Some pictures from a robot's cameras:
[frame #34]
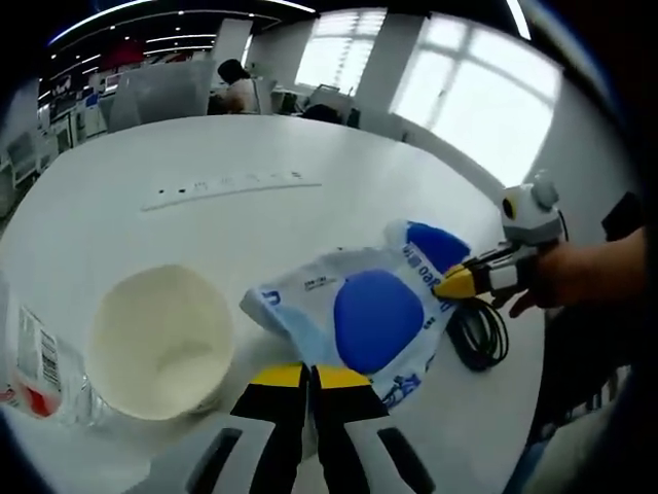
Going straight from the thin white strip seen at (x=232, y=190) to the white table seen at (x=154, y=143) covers 330 mm.
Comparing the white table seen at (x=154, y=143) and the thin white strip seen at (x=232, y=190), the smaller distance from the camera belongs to the thin white strip.
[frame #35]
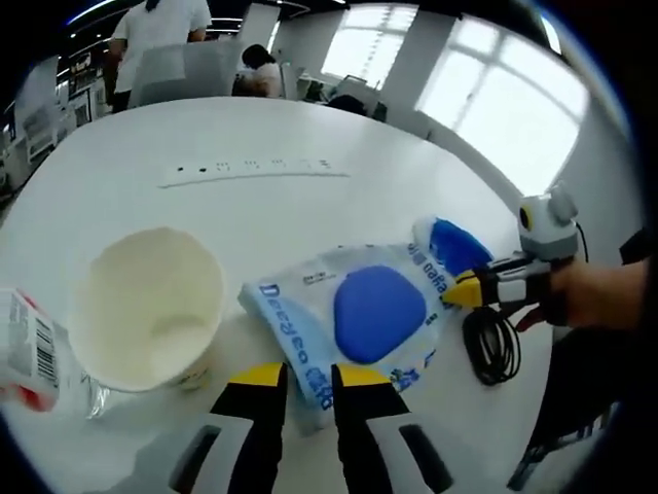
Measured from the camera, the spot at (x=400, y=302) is 189 mm away.
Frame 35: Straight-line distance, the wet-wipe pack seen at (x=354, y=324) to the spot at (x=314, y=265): 59 mm.
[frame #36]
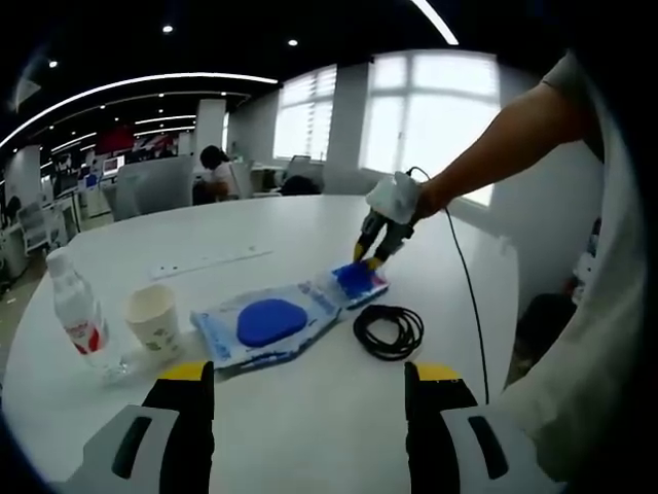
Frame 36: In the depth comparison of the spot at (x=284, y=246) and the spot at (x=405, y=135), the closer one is the spot at (x=284, y=246).
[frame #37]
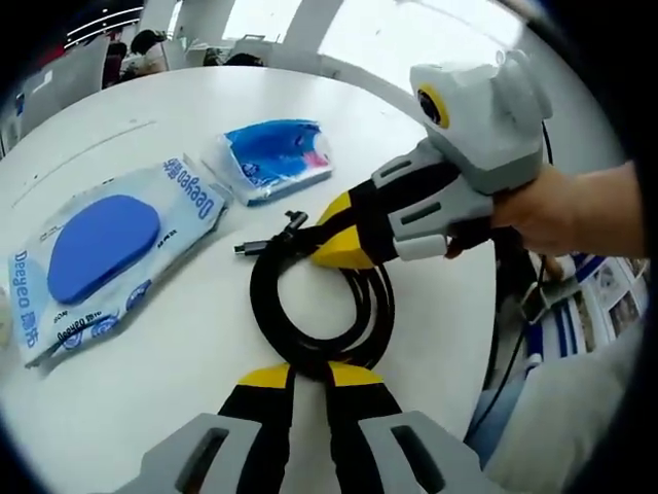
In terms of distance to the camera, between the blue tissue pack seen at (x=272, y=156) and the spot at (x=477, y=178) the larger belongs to the blue tissue pack seen at (x=272, y=156).
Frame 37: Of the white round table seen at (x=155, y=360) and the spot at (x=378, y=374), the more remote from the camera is the spot at (x=378, y=374).
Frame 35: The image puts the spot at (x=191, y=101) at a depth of 463 mm.
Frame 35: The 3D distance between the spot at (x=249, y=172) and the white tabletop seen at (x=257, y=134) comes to 153 mm.
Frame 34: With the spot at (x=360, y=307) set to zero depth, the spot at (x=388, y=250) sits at 58 mm.
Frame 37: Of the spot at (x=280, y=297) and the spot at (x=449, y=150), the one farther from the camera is the spot at (x=280, y=297).
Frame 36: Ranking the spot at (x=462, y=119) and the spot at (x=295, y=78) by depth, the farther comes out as the spot at (x=295, y=78).
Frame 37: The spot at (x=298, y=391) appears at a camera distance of 117 mm.
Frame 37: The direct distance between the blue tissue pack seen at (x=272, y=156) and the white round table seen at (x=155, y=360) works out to 205 mm.
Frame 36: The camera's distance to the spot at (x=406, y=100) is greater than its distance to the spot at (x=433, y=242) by 1228 mm.
